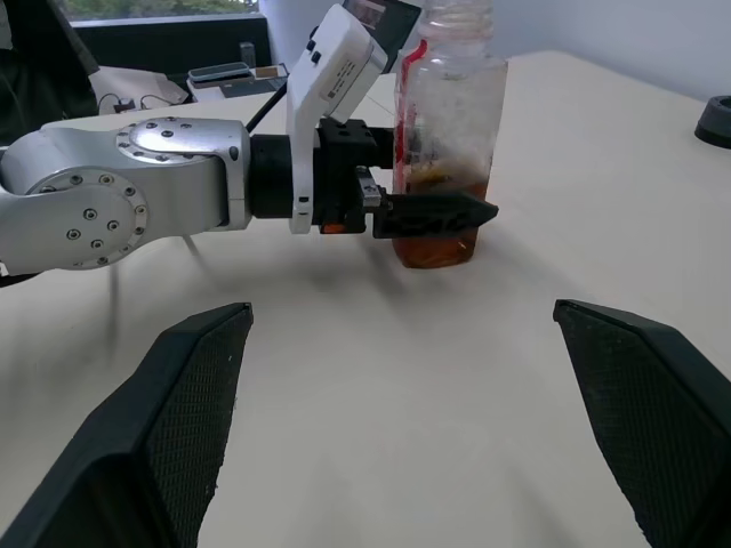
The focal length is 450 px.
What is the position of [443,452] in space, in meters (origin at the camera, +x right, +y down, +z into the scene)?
(0.038, 0.078, 0.201)

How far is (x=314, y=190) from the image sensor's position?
0.849 feet

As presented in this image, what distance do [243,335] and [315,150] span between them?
174mm

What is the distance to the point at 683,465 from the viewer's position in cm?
6.4

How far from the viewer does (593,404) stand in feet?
0.289

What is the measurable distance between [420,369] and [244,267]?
0.464 ft

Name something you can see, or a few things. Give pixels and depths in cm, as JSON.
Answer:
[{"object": "drink", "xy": [438, 242], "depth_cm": 29.8}]

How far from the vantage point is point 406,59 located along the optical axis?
0.252m

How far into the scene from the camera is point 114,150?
22.2 centimetres

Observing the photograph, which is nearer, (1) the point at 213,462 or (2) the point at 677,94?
(1) the point at 213,462

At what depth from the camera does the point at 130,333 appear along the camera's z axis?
261 millimetres

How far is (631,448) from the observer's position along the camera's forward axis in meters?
0.075

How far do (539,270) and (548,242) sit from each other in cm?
3.8

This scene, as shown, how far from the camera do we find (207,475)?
0.076 meters

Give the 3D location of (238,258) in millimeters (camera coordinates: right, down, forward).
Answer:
(-85, -13, 316)

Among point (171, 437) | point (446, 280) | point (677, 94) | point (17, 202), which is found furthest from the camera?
point (677, 94)

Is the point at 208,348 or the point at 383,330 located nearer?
the point at 208,348

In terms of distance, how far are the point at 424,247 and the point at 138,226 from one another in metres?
0.171
